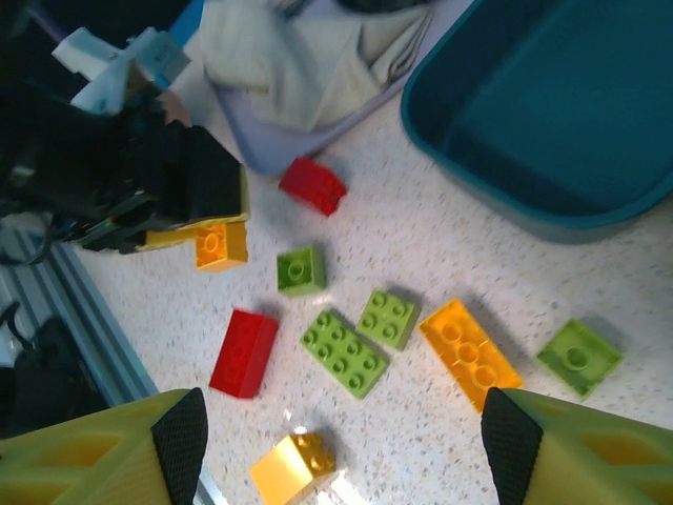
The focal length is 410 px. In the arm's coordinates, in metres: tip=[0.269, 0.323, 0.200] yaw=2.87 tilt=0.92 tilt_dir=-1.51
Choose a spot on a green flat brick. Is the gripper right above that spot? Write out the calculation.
Green flat brick: at (345, 354)
Going straight down, the gripper lands at: (464, 418)
Gap right in the image ≈ -0.075 m
Gap up in the image ≈ 0.043 m
Image right, in the arm's axes = (cos(yaw), sin(yaw)) = (cos(2.87), sin(2.87)) = (-0.963, 0.268)
Image up, in the arm's axes = (-sin(yaw), cos(yaw)) = (-0.268, -0.963)
Move = gap right × image right + gap up × image up = -0.075 × (-0.963, 0.268) + 0.043 × (-0.268, -0.963) = (0.061, -0.062) m
Goal = tip + move = (0.269, 0.323) + (0.061, -0.062) = (0.330, 0.261) m
Length of the move = √(0.061² + (-0.062)²) = 0.087 m
Lined up (within 0.02 m)? 0.087 ≥ 0.02, so no
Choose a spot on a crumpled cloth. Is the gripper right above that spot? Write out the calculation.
Crumpled cloth: at (305, 53)
Going straight down, the gripper lands at: (464, 418)
Gap right in the image ≈ -0.104 m
Gap up in the image ≈ 0.320 m
Image right, in the arm's axes = (cos(yaw), sin(yaw)) = (cos(2.87), sin(2.87)) = (-0.963, 0.268)
Image up, in the arm's axes = (-sin(yaw), cos(yaw)) = (-0.268, -0.963)
Move = gap right × image right + gap up × image up = -0.104 × (-0.963, 0.268) + 0.320 × (-0.268, -0.963) = (0.014, -0.336) m
Goal = tip + move = (0.269, 0.323) + (0.014, -0.336) = (0.283, -0.013) m
Length of the move = √(0.014² + (-0.336)²) = 0.336 m
Lined up (within 0.02 m)? 0.336 ≥ 0.02, so no
